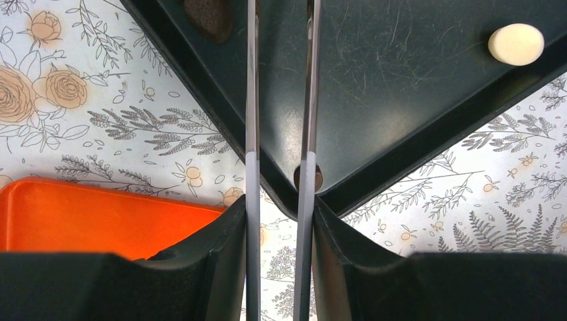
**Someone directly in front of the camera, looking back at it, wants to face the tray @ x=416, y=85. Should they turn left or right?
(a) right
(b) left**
b

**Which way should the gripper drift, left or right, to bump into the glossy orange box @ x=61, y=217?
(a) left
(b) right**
a

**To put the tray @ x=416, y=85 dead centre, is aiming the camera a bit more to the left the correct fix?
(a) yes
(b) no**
b

